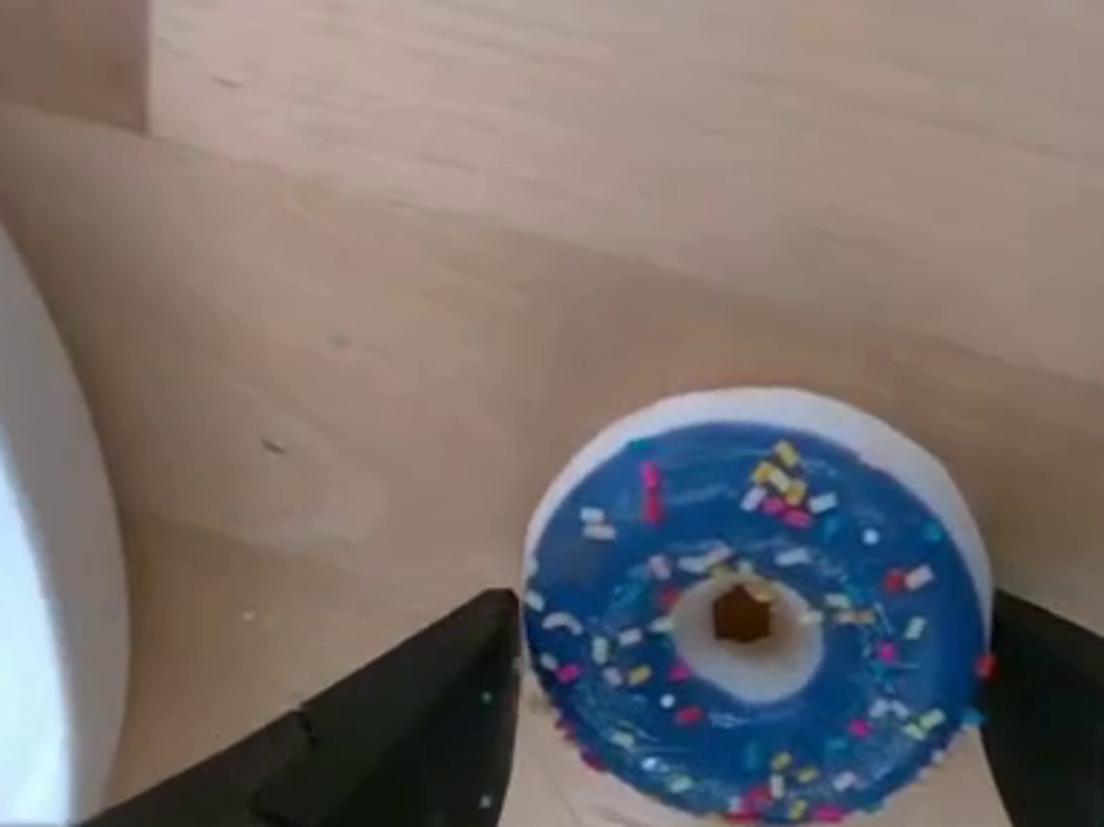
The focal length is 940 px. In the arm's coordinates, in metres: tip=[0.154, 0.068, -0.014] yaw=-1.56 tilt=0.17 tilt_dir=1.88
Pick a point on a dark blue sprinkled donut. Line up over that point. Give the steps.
Dark blue sprinkled donut: at (750, 609)
Going straight down, the gripper lands at: (769, 631)
Gap right in the picture ~ -0.002 m
Gap up in the picture ~ 0.009 m
Picture right, in the arm's axes = (cos(yaw), sin(yaw)) = (cos(-1.56), sin(-1.56)) = (0.011, -1.000)
Picture up, in the arm's axes = (-sin(yaw), cos(yaw)) = (1.000, 0.011)
Move = gap right * picture right + gap up * picture up = -0.002 * (0.011, -1.000) + 0.009 * (1.000, 0.011) = (0.009, 0.002) m
Target = tip + move = (0.154, 0.068) + (0.009, 0.002) = (0.163, 0.070) m
Distance to move = sqrt(0.009**2 + 0.002**2) = 0.009 m
Lined up before the move (within 0.02 m)? 0.009 < 0.02, so yes
